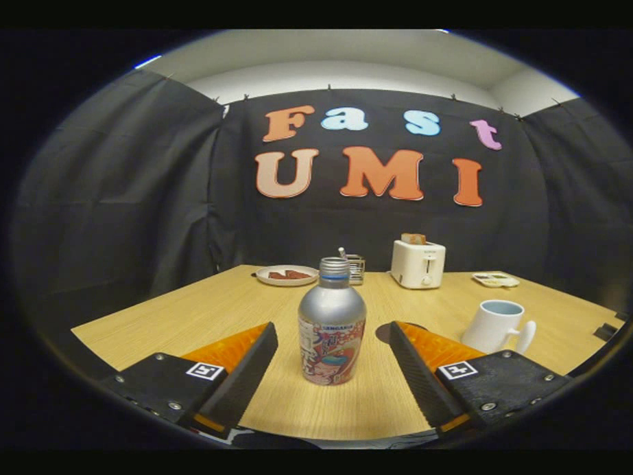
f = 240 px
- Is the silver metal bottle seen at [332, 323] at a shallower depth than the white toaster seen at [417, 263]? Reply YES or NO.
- YES
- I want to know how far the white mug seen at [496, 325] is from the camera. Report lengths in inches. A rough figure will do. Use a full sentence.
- The depth of the white mug seen at [496, 325] is 8 in.
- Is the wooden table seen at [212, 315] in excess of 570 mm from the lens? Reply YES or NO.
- NO
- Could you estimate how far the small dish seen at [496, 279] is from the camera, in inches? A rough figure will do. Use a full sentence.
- The distance from the camera to the small dish seen at [496, 279] is 21 in.
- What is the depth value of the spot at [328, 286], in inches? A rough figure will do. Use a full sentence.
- The spot at [328, 286] lies at roughly 7 in from the camera.
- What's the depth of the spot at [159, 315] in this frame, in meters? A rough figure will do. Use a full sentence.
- The spot at [159, 315] lies at roughly 0.31 m from the camera.
